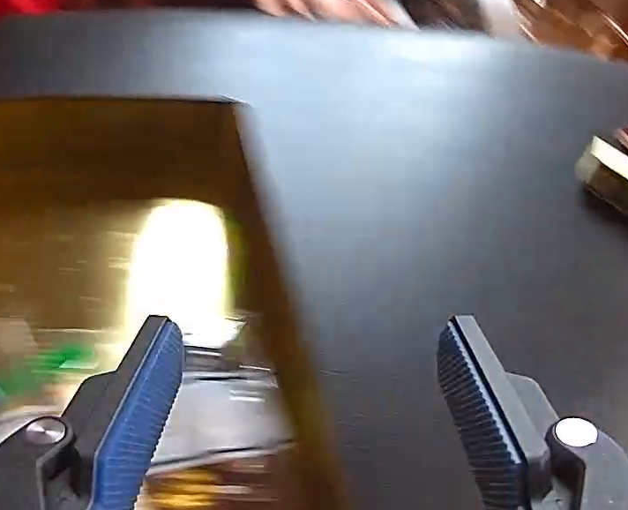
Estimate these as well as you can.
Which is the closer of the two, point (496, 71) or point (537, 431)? point (537, 431)
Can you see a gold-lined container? yes
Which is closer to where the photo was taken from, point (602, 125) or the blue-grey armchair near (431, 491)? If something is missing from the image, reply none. none
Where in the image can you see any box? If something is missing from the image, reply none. (624, 173)
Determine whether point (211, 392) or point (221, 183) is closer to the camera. point (211, 392)
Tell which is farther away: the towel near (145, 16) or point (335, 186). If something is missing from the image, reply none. none
